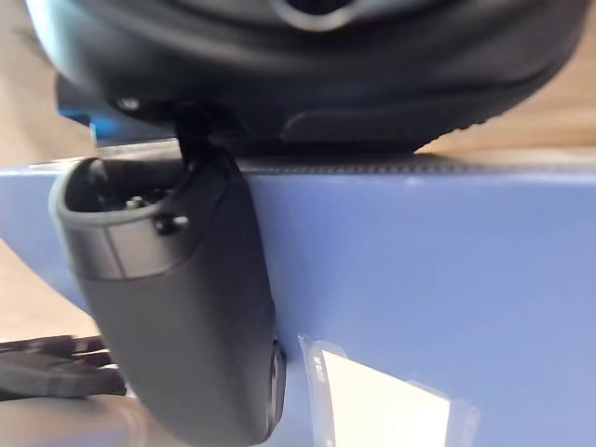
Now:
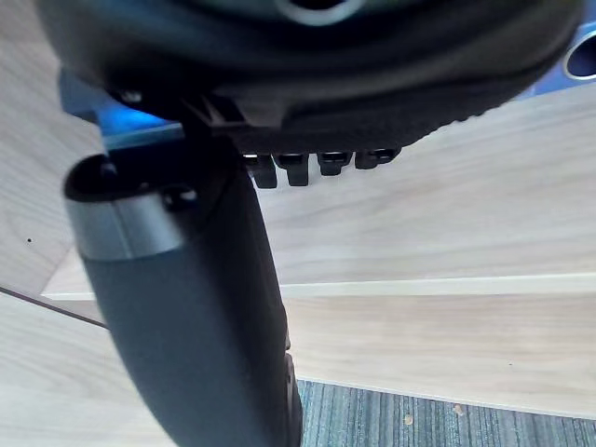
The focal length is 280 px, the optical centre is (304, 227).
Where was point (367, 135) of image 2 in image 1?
on the gripper
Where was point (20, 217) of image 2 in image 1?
hidden
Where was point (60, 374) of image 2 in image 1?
hidden
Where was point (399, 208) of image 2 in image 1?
hidden
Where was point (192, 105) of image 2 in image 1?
on the gripper
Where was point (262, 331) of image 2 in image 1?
on the gripper
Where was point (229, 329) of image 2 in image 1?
on the gripper
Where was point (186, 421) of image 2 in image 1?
on the gripper
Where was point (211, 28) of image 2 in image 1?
on the gripper
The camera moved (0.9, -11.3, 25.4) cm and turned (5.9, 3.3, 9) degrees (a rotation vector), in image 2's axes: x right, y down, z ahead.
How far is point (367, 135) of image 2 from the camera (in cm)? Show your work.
In image 1: it moves with the camera, so can't triangulate
Depth: about 6.7 cm
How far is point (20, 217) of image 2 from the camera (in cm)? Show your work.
In image 1: hidden, so can't triangulate
Depth: about 34.3 cm
